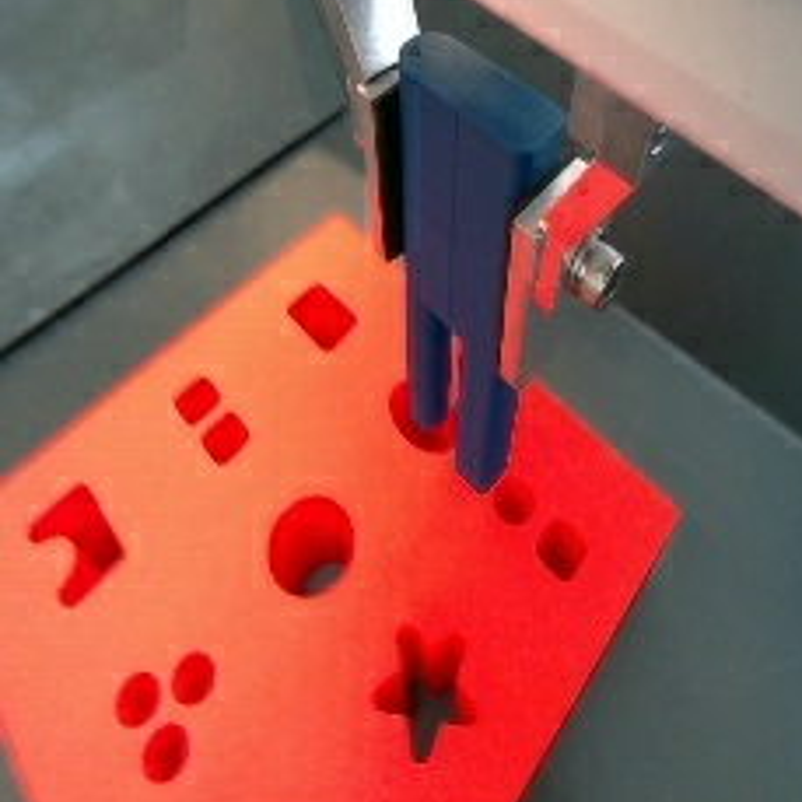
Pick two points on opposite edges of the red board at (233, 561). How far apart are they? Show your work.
Actual span ≈ 23.1 cm
Endpoints: (75, 426), (512, 799)
Span in pixels = √((512 − 75)² + (799 − 426)²) = 575 px
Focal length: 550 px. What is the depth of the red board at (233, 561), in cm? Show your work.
Distance from the camera = focal length × actual span ÷ span in pixels = 550 × 23.1 ÷ 575 = 22.1 cm
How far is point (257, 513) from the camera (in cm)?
23.7
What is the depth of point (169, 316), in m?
0.362
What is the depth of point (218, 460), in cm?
25.9
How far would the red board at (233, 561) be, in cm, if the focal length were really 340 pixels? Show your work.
Distance from the camera = focal length × actual span ÷ span in pixels = 340 × 23.1 ÷ 575 = 13.7 cm
